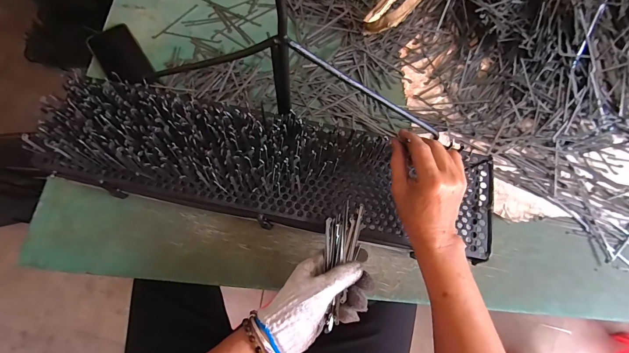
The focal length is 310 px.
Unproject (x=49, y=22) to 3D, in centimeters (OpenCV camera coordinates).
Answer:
(-100.9, -58.7, 117.4)

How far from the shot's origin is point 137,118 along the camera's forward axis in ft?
1.270

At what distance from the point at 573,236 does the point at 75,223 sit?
2.534ft

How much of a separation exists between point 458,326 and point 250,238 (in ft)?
0.963

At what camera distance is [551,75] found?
0.545 metres

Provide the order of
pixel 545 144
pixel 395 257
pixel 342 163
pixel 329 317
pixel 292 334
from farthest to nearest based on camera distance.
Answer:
pixel 545 144, pixel 395 257, pixel 342 163, pixel 329 317, pixel 292 334

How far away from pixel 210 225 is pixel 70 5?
1.275m

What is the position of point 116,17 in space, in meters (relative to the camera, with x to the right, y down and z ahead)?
(-0.372, -0.299, 0.580)

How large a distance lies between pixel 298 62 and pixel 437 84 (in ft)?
0.846

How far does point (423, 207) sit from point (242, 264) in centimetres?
27.9

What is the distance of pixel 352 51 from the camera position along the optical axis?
0.572 metres

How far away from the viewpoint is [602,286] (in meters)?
0.468

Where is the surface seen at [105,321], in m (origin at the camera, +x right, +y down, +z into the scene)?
(-0.680, 0.471, 1.003)

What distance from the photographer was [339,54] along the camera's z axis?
1.866 ft

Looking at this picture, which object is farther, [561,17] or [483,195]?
[561,17]

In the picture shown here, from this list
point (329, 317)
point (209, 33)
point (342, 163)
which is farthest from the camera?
point (209, 33)

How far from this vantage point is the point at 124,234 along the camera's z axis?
468 millimetres

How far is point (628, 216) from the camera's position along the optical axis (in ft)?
1.661

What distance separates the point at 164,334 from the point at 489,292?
1.798 ft

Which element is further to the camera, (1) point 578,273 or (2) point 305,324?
(1) point 578,273

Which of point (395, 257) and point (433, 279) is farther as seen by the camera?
point (395, 257)

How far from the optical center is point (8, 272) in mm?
1026

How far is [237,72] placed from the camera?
0.550 metres
